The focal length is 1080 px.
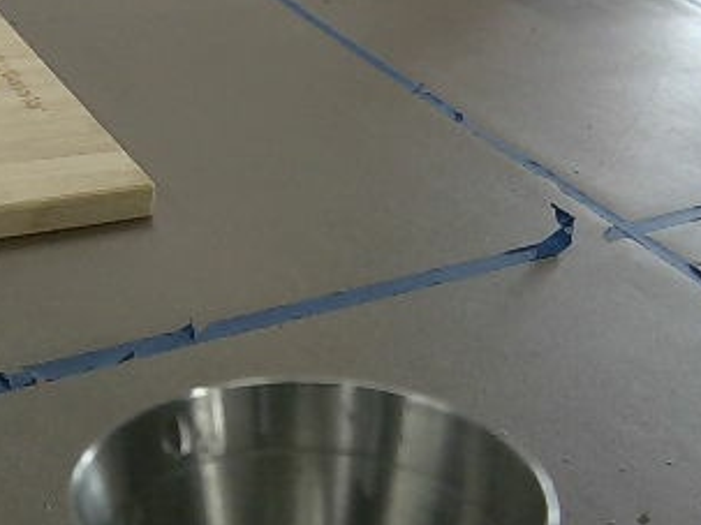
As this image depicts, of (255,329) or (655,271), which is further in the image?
(655,271)

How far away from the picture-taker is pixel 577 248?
559mm

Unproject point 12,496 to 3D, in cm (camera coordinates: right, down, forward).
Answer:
(-10.8, 7.5, 33.5)

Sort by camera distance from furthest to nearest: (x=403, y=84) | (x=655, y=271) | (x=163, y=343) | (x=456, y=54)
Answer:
(x=456, y=54), (x=403, y=84), (x=655, y=271), (x=163, y=343)

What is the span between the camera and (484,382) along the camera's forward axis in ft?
1.461

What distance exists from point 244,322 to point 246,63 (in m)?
0.280

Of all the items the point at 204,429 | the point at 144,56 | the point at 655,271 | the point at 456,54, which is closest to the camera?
the point at 204,429

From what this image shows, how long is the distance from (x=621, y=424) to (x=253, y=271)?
0.164m

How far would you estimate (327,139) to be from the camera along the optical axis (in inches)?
23.89

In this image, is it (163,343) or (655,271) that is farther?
(655,271)

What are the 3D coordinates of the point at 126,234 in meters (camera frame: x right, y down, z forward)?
(-0.101, -0.013, 0.479)

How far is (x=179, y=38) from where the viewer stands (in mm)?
692

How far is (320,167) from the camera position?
577mm

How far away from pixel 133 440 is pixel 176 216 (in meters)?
0.307

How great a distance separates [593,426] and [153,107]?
11.79 inches

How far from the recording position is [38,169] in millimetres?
476

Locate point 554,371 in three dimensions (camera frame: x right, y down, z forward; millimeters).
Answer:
(84, 45, 463)

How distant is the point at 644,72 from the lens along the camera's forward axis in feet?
2.664

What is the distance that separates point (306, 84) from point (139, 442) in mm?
486

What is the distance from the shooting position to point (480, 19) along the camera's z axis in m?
0.844

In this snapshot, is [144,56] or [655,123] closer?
[144,56]

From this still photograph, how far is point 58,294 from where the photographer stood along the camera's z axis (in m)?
0.431

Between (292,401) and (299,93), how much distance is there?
45.7cm
